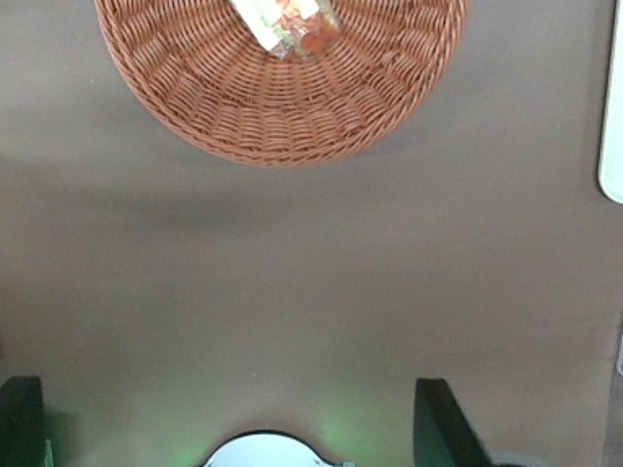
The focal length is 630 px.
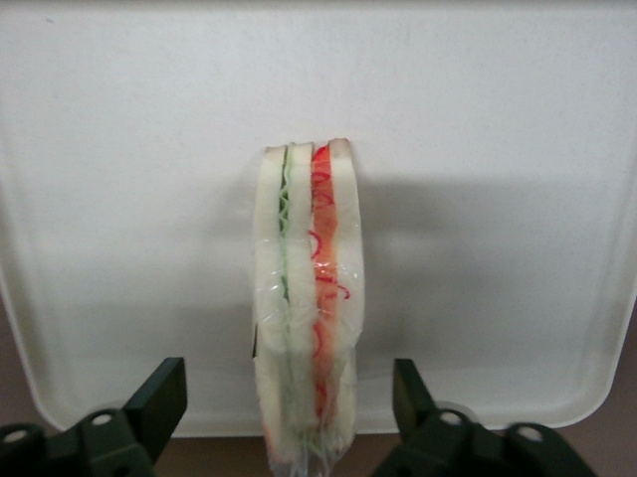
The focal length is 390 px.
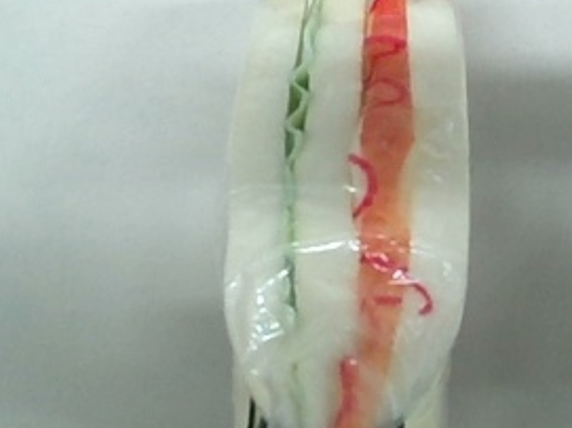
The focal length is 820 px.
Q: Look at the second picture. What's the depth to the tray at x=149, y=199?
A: roughly 21.8 centimetres
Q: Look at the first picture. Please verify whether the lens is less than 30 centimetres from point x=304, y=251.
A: no
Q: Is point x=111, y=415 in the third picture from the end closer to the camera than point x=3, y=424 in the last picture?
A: no
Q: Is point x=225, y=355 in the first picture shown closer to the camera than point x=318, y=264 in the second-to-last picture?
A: no
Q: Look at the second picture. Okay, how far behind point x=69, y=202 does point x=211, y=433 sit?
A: roughly 5.1 centimetres
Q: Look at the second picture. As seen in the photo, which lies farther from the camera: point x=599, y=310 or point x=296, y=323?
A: point x=599, y=310
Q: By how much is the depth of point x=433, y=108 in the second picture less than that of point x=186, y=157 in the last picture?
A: 6.0 centimetres
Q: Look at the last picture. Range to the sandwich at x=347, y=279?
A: roughly 16.0 centimetres
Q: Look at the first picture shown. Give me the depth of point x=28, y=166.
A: roughly 58.6 centimetres
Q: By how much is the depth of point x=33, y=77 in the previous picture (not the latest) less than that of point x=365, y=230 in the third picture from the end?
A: 43.6 centimetres
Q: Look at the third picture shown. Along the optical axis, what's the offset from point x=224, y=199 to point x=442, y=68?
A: roughly -9.0 centimetres
